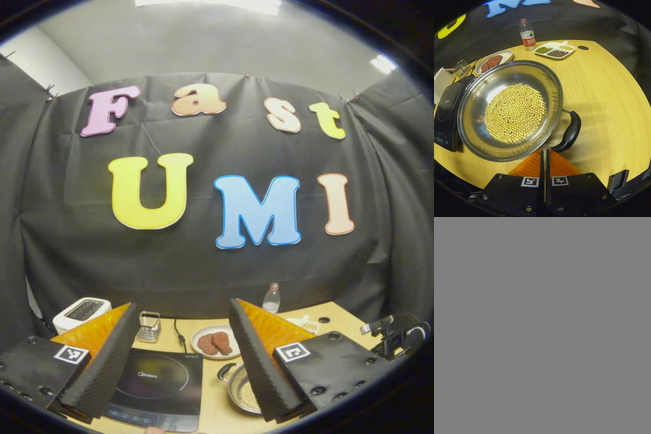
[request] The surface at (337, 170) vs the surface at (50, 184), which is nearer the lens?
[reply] The nearer one is the surface at (50, 184).
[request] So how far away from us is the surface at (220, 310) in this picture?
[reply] Roughly 29.4 inches.
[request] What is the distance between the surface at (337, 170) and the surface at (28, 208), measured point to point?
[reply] My estimate is 61.3 inches.
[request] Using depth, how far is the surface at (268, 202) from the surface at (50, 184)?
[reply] It comes to 38.8 inches.
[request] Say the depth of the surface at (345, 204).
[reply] The depth is 31.2 inches.
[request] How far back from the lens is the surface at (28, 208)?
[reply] Maybe 23.4 inches.
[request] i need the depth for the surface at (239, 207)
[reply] 29.6 inches from the camera.
